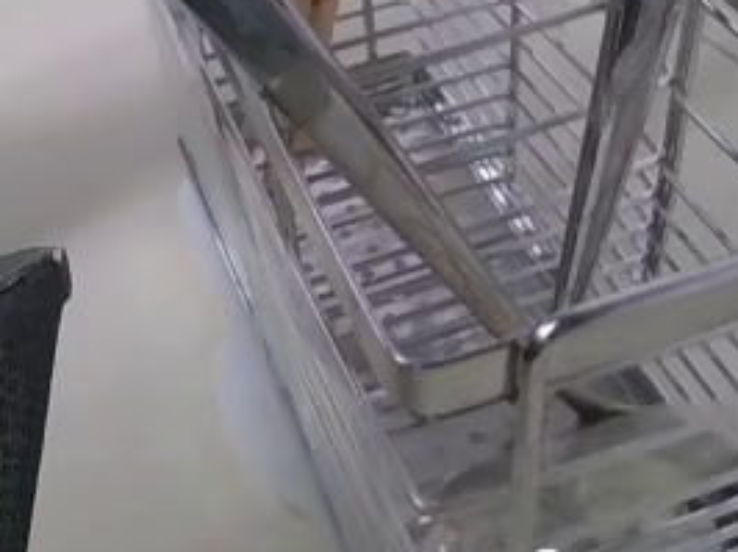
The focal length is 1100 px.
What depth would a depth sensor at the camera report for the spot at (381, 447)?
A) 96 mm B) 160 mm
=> B
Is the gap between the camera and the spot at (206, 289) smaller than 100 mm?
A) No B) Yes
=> A
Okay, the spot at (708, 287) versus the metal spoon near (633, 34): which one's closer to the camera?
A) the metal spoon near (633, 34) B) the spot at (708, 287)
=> B
